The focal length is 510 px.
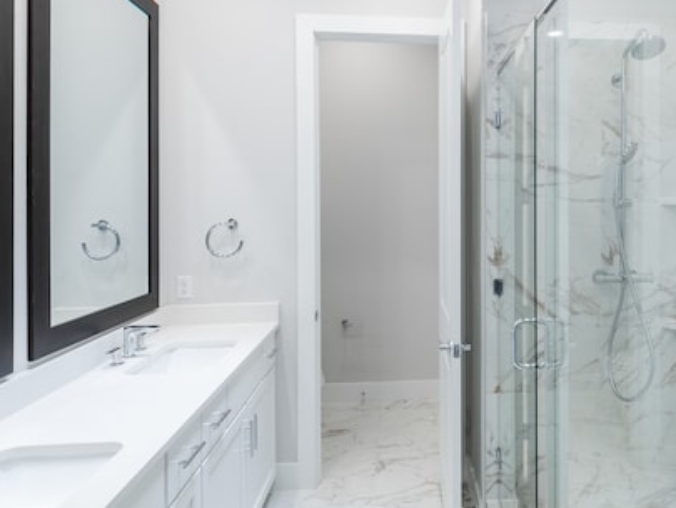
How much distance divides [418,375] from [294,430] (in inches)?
57.0

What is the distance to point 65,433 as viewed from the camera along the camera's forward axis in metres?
1.37

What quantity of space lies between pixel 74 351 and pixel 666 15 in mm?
2166

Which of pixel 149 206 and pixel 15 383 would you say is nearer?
pixel 15 383

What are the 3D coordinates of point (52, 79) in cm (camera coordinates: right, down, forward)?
(-92, -57, 179)

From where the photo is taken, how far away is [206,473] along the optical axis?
1614 millimetres

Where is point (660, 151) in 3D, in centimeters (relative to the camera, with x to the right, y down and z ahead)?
(89, -28, 131)

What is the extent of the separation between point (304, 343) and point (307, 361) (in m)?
0.10

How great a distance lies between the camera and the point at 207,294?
268cm

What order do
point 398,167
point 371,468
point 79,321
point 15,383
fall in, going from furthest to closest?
1. point 398,167
2. point 371,468
3. point 79,321
4. point 15,383

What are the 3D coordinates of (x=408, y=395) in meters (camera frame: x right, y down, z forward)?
(0.55, 1.08, 3.83)

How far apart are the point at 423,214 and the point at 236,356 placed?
2.19m

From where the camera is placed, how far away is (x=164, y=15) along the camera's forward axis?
2653 millimetres

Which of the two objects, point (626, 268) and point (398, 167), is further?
point (398, 167)

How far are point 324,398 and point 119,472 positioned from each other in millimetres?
2831

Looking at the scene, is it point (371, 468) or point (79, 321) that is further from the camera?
point (371, 468)

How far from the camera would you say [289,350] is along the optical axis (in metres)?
2.68

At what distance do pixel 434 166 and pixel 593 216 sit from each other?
241 cm

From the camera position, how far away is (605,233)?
1.42m

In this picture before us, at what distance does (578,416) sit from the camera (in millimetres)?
1469

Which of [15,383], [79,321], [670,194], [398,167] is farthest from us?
[398,167]

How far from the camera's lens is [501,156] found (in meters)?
2.22

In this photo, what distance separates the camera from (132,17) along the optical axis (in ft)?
7.67
